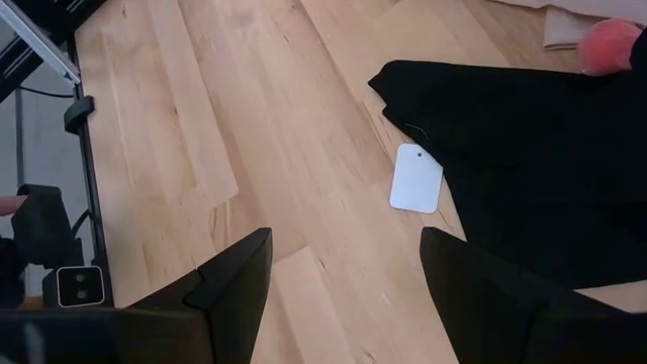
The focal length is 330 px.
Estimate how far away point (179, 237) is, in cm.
34.5
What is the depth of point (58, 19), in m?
0.514
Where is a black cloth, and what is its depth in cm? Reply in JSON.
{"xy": [533, 134], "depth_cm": 22.5}
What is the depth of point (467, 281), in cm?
8.0
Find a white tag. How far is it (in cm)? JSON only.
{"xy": [419, 170], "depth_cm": 25.5}
